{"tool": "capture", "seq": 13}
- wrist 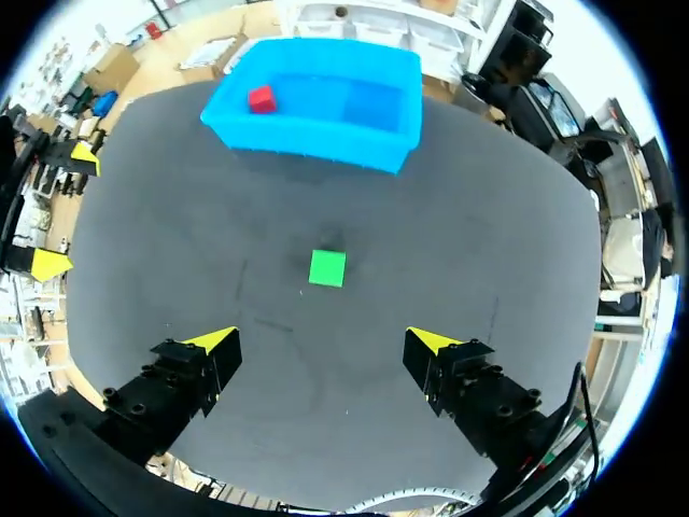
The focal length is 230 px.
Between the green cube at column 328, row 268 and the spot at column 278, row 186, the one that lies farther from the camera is the spot at column 278, row 186.
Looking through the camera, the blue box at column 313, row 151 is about 232 mm away.
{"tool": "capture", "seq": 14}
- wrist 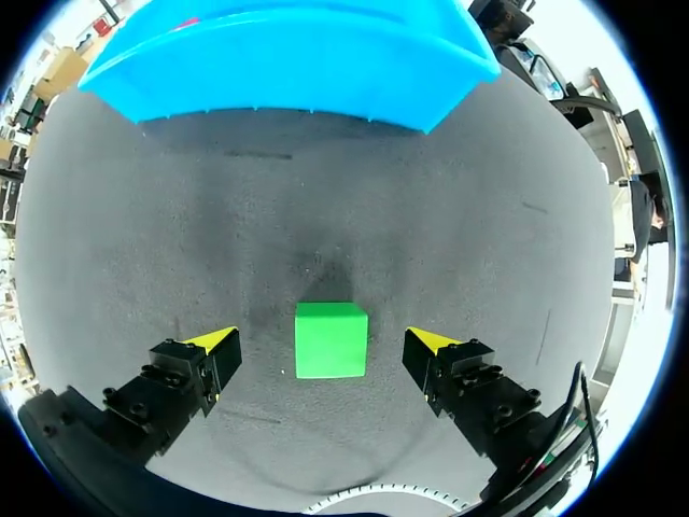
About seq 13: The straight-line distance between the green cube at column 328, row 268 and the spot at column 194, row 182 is 209 mm.
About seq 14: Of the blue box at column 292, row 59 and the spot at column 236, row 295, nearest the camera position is the blue box at column 292, row 59.
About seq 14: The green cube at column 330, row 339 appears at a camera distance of 82 mm.
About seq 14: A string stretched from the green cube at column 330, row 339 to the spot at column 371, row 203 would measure 69 mm.
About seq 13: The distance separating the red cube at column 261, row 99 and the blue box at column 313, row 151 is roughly 104 mm.
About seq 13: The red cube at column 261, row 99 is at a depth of 227 mm.
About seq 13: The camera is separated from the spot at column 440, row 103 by 253 mm.
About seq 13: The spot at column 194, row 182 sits 246 mm from the camera.
